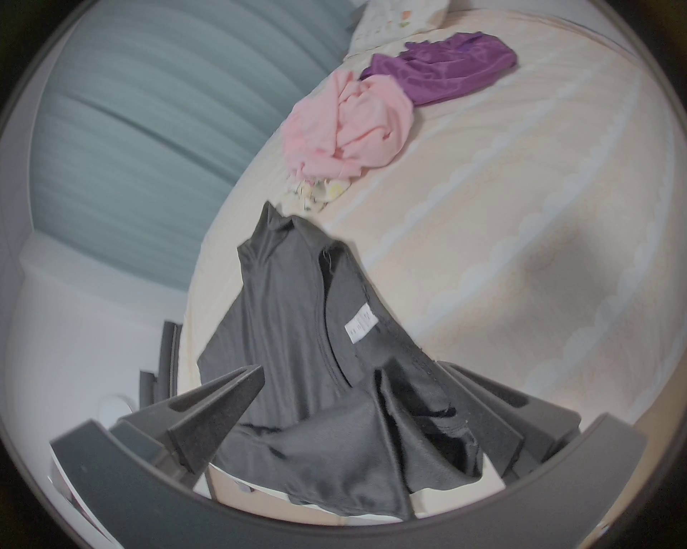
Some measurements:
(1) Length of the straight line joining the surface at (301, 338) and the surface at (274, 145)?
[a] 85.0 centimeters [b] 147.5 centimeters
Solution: [a] 85.0 centimeters
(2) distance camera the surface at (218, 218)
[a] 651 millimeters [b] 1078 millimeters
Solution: [b] 1078 millimeters
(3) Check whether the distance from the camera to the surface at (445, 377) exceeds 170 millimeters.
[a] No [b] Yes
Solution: [a] No
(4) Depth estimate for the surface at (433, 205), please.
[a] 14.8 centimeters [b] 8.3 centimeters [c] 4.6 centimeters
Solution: [a] 14.8 centimeters
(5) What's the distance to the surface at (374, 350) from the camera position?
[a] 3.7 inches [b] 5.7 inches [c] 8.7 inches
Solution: [b] 5.7 inches
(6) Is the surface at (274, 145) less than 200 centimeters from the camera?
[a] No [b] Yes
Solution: [b] Yes
